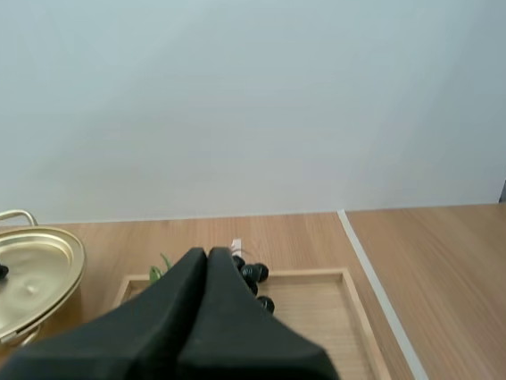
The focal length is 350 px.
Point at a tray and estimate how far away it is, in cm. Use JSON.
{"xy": [318, 301], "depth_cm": 37.7}
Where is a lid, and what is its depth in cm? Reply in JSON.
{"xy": [18, 273], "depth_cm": 33.8}
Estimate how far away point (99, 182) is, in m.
0.515
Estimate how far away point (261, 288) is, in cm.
39.3
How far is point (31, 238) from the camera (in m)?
0.397
